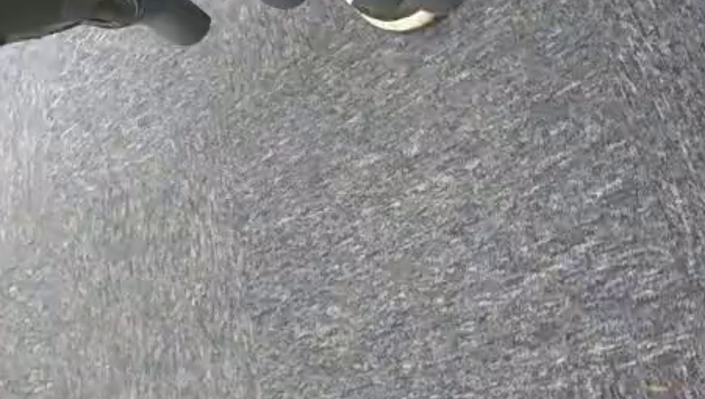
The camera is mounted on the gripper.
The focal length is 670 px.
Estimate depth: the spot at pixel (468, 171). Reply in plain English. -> The photo places the spot at pixel (468, 171) at a depth of 25 in.
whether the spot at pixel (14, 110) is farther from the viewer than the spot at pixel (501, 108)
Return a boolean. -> True
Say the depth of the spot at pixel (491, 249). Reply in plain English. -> The depth of the spot at pixel (491, 249) is 24 in.
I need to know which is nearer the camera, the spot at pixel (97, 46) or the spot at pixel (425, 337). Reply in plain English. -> From the camera's viewpoint, the closer of the spot at pixel (97, 46) and the spot at pixel (425, 337) is the spot at pixel (425, 337).
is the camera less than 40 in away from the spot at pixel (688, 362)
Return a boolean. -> True
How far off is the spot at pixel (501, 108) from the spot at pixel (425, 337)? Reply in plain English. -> The actual distance between the spot at pixel (425, 337) and the spot at pixel (501, 108) is close to 9 in.
